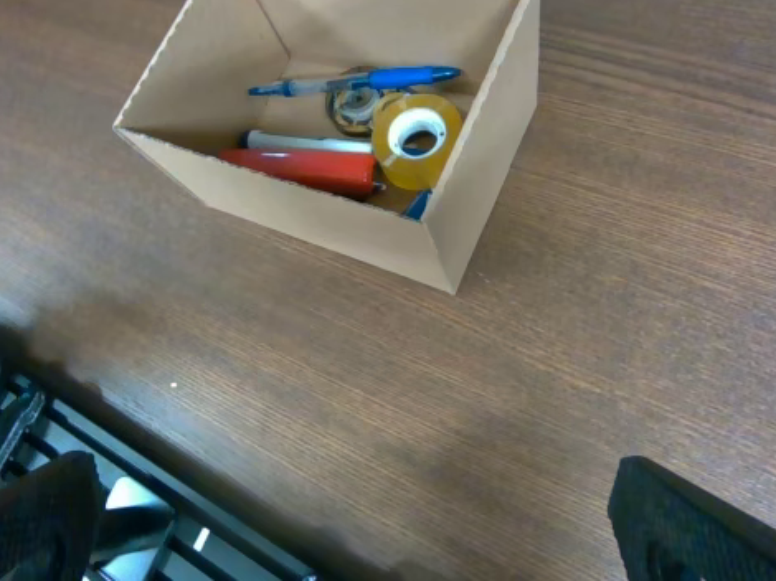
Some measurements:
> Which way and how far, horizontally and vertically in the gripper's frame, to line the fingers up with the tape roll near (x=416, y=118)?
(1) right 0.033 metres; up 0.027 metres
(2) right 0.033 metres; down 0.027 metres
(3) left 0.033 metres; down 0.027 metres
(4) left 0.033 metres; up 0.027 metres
1
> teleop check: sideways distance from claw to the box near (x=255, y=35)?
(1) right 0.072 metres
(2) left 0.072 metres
2
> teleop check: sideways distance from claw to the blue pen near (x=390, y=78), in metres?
right 0.018 metres
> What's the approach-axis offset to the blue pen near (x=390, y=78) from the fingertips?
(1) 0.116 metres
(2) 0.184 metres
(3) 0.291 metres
3
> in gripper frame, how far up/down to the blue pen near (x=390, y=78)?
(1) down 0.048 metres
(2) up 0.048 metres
2
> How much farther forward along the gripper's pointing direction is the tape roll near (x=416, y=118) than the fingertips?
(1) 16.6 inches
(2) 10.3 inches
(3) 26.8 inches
2
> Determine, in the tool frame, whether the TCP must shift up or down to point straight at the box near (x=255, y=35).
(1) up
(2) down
1
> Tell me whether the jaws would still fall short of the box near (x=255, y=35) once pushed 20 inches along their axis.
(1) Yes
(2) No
2
